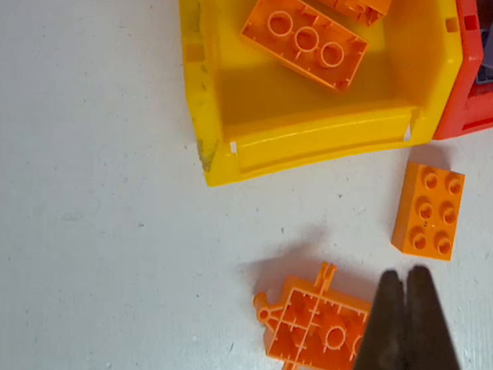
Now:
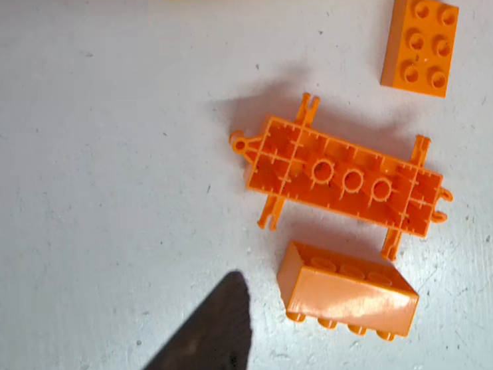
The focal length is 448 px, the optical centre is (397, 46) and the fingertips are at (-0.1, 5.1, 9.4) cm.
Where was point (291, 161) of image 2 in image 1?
[307, 328]
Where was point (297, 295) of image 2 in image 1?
out of view
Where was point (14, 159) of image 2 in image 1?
[68, 321]
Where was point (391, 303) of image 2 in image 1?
out of view
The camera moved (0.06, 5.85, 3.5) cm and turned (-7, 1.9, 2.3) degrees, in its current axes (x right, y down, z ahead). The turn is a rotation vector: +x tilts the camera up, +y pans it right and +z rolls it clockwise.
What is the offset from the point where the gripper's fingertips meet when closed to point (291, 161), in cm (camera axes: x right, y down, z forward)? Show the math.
In image 1: (307, 328)
Lens distortion: small, but non-square pixels can throw off triangulation
Depth by eye: about 20.7 cm
Right of the camera: about -4.9 cm
Down from the camera: about 5.0 cm
From the fingertips = (right, down, depth) - fingertips = (-4.9, 5.0, 20.7) - (-0.1, 5.1, 9.4) = (-4.8, -0.1, 11.3) cm
Between the fingers? no
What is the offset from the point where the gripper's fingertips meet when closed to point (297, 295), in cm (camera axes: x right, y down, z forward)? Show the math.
In image 1: out of view, so can't triangulate
Depth by eye: about 19.9 cm
Right of the camera: about -4.4 cm
Down from the camera: about 10.4 cm
From the fingertips = (right, down, depth) - fingertips = (-4.4, 10.4, 19.9) - (-0.1, 5.1, 9.4) = (-4.3, 5.3, 10.5) cm
Between the fingers? no
